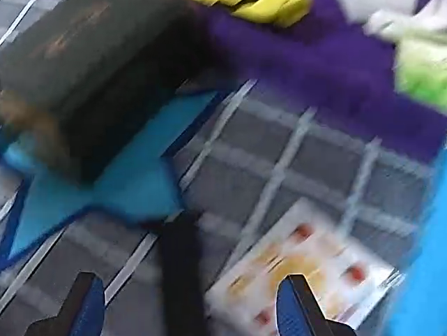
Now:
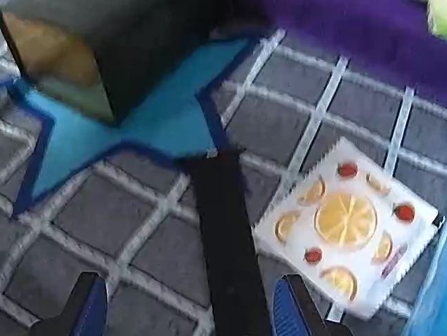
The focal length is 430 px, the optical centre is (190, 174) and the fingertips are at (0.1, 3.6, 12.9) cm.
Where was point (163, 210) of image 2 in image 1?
[127, 271]
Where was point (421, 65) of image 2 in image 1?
[384, 119]
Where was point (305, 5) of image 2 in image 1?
[268, 58]
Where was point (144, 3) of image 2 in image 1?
[111, 67]
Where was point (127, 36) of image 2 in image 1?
[98, 97]
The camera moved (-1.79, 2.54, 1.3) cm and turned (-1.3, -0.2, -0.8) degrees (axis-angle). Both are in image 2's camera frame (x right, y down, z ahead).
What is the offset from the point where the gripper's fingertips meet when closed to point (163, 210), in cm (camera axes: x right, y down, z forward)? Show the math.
Same point in image 1: (127, 271)
Lens distortion: small
Corrected for the turn = (127, 271) rotated by (1.3, 0.2, 0.8) degrees = (128, 260)
Shift in y = 260 − 210 = 50 px
Pixels from centre = 260 − 174 = 86 px
Depth = (focal length × move down − pixels from centre × move ahead) ÷ shift = (430 × 2.54 − 86 × 1.3) ÷ 50 = (1092.2 − 111.8) ÷ 50 = 980.4 ÷ 50 = 19.6 cm
Right of the camera = (x − centre x) × depth ÷ focal length = (163 − 190) × 19.6 ÷ 430 = -1.2 cm
Down from the camera = (y − centre y) × depth ÷ focal length = (210 − 174) × 19.6 ÷ 430 = 1.6 cm
From the fingertips = (right, down, depth) − fingertips = (-1.2, 1.6, 19.6) − (0.1, 3.6, 12.9) = (-1.3, -2.0, 6.7) cm
Would the fingertips close on that exact spot? no
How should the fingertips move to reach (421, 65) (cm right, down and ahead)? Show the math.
Same point in image 1: (384, 119)
Lens distortion: too large to triangulate
Estimated depth ≈ 20.6 cm
Right of the camera ≈ 12.7 cm
Down from the camera ≈ -6.0 cm
From the fingertips = (right, down, depth) − fingertips = (12.7, -6.0, 20.6) − (0.1, 3.6, 12.9) = (12.6, -9.6, 7.7) cm
Would the fingertips close on that exact spot? no
